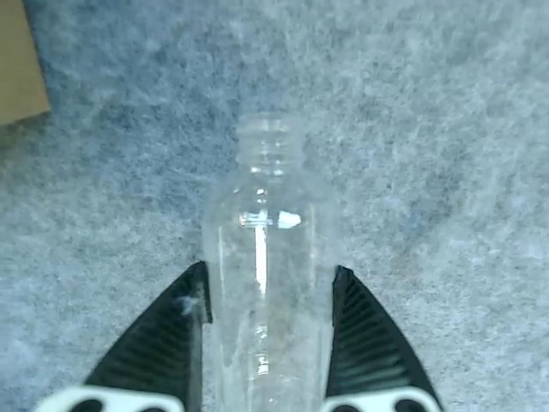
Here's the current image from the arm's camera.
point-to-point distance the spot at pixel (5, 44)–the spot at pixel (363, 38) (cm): 10.1
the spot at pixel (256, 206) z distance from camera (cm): 13.0
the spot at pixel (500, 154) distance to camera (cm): 13.1
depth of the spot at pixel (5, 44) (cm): 10.5
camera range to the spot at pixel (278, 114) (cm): 12.7
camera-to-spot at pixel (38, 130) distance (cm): 13.2
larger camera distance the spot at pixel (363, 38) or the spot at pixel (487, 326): spot at pixel (487, 326)
